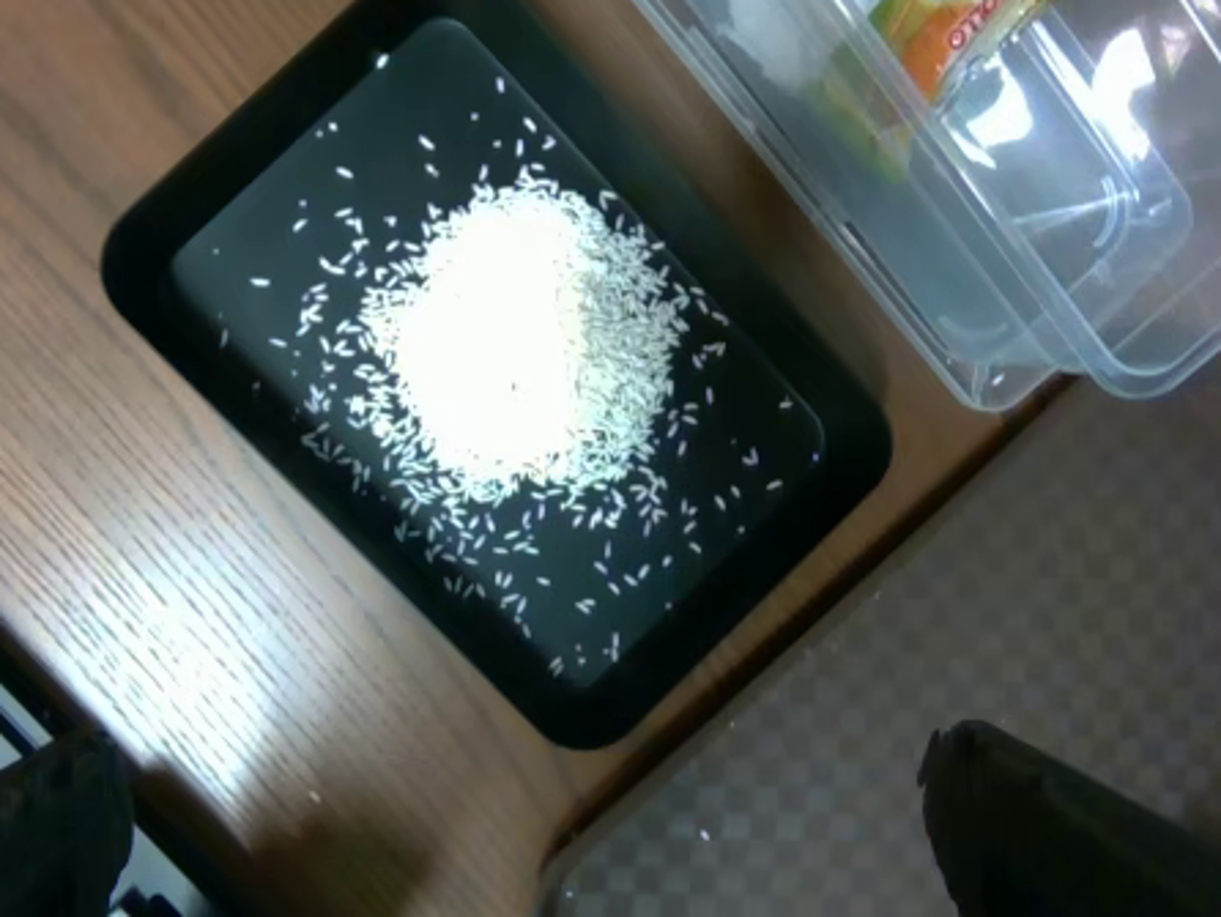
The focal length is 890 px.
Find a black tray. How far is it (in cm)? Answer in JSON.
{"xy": [439, 64], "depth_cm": 36.3}
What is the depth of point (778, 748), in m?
0.39
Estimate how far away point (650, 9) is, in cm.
37.3
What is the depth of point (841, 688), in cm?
39.5
